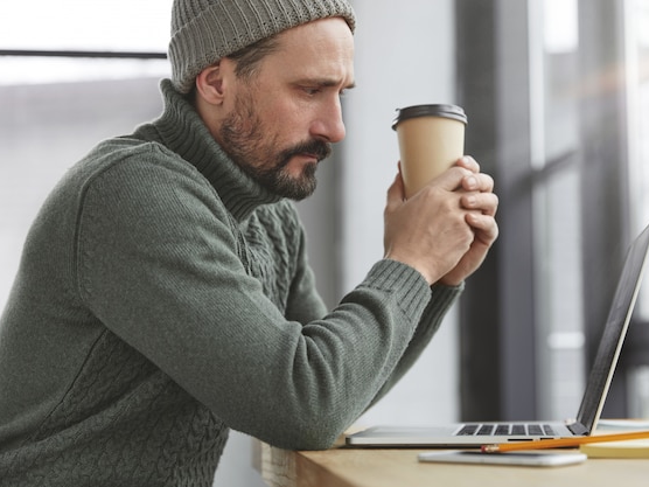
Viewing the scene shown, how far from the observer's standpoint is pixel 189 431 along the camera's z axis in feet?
3.46

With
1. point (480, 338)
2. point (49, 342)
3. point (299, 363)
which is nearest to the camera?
point (299, 363)

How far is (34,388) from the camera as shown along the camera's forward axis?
1047 mm

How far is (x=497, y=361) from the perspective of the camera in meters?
2.37

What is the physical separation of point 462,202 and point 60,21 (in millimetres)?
1747

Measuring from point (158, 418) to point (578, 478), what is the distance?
533 millimetres

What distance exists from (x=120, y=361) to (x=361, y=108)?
168 cm

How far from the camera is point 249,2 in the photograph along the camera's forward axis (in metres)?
1.18

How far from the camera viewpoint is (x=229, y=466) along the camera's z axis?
2335 mm

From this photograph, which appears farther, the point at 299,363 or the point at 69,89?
the point at 69,89

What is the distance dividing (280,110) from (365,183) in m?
1.37

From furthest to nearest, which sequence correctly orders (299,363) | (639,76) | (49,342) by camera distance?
(639,76)
(49,342)
(299,363)

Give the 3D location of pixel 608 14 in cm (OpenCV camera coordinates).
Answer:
(65, -53, 209)

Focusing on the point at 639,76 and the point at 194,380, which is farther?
the point at 639,76

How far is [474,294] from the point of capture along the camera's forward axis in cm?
241

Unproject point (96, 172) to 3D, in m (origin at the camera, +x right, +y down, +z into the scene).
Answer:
(-0.25, -0.08, 1.00)

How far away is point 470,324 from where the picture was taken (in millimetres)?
2421

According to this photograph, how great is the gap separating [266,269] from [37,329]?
0.34 m

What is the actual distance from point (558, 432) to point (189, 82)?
2.16ft

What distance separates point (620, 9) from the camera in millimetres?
2068

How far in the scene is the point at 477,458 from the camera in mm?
728

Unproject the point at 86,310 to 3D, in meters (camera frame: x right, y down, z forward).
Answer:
(-0.26, 0.07, 1.01)

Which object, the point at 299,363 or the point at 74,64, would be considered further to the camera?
the point at 74,64
